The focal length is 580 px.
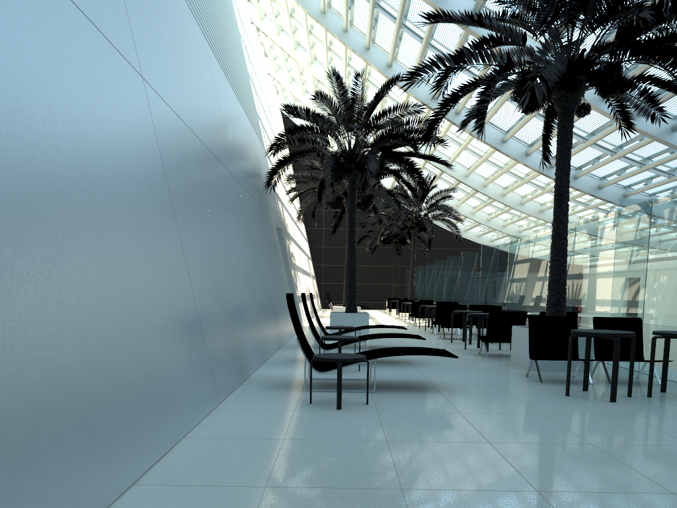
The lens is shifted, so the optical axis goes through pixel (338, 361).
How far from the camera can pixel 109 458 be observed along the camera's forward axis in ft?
10.6

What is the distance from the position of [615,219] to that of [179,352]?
26.9ft

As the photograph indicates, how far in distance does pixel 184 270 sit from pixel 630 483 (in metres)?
4.27

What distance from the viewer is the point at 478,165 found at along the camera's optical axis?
24.0 m

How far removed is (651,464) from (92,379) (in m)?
3.75

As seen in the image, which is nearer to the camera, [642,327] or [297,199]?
[642,327]

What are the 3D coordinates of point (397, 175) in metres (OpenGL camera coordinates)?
(1.58, 5.02, -15.59)

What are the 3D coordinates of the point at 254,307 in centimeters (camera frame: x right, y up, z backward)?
(-141, 90, -961)

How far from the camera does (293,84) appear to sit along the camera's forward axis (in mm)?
31712

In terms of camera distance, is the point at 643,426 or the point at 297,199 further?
the point at 297,199

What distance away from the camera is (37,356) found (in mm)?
2716

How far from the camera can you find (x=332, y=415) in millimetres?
5518

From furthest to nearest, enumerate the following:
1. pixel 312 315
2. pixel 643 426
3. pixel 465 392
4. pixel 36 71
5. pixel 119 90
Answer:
pixel 312 315
pixel 465 392
pixel 643 426
pixel 119 90
pixel 36 71

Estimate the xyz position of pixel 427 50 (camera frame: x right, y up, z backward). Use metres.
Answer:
(2.80, 9.77, -18.13)

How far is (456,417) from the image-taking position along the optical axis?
552cm

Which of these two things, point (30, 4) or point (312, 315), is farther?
point (312, 315)

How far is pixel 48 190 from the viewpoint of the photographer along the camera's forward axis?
3167mm

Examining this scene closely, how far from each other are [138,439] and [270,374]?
176 inches

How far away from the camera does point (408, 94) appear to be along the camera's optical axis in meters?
20.4

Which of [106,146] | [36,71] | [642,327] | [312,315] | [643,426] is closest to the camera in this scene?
[36,71]

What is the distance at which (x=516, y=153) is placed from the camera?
2038cm

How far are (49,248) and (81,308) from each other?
379 mm

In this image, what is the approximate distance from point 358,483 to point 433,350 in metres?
4.06
